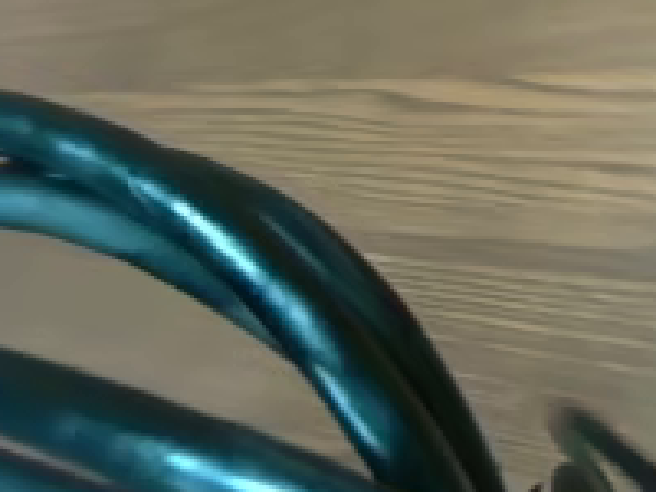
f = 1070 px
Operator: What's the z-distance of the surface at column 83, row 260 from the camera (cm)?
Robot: 62.7 centimetres
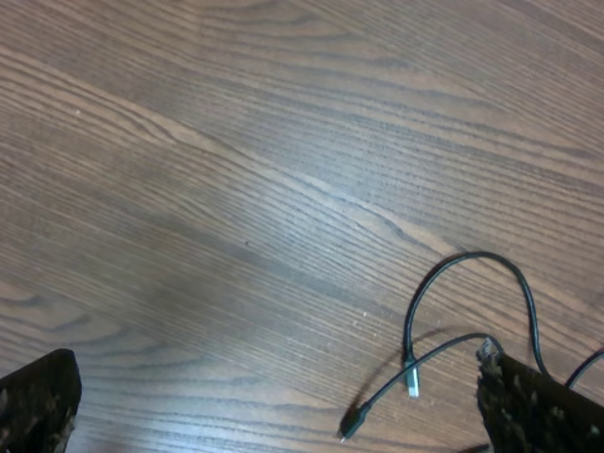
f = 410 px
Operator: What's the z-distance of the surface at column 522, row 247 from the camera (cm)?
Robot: 36.1 centimetres
